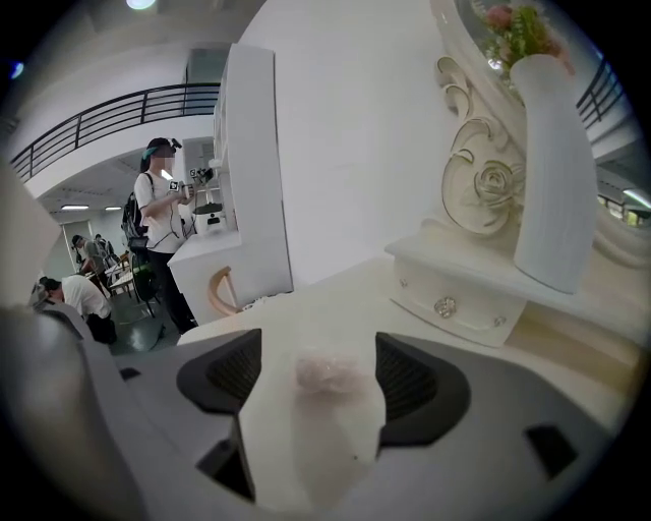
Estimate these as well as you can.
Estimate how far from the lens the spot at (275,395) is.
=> 4 inches.
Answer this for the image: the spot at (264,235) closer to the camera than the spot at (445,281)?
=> No.
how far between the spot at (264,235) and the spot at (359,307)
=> 27 inches.
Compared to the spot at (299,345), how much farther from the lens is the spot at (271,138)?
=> 19 inches.
